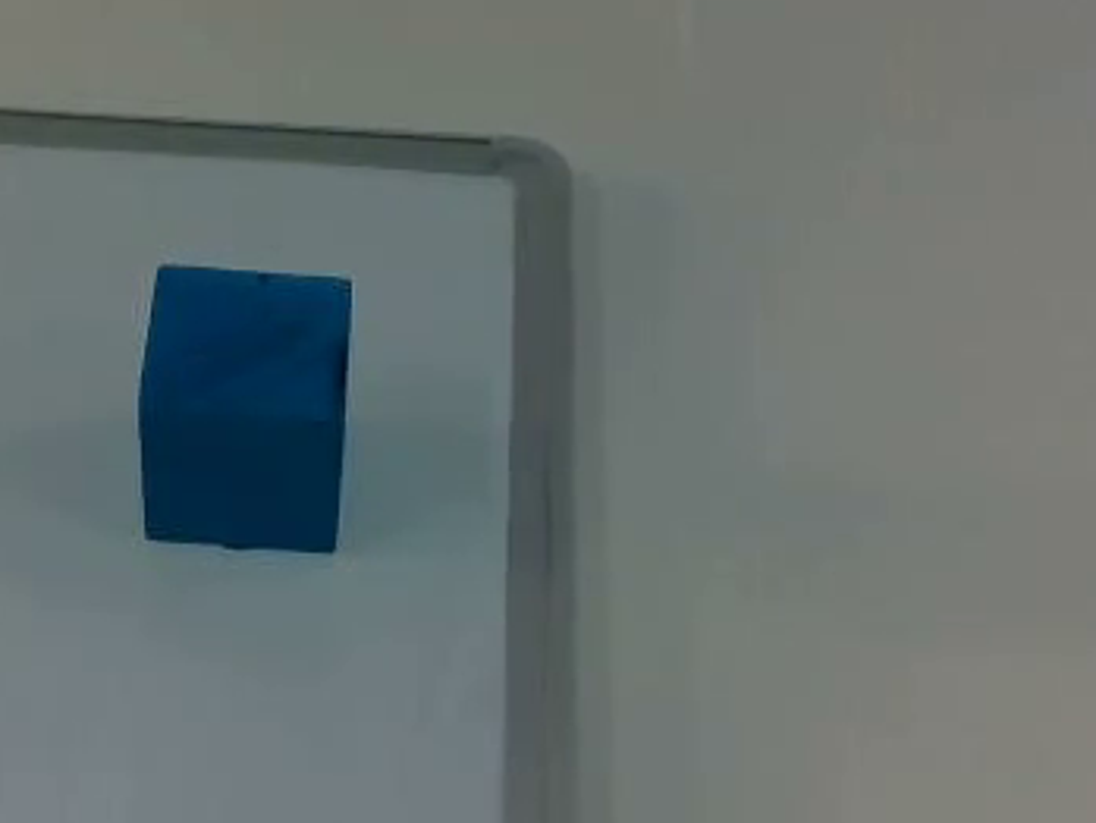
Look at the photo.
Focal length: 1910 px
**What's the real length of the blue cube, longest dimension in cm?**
6.8 centimeters

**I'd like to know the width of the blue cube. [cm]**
4.7 centimeters

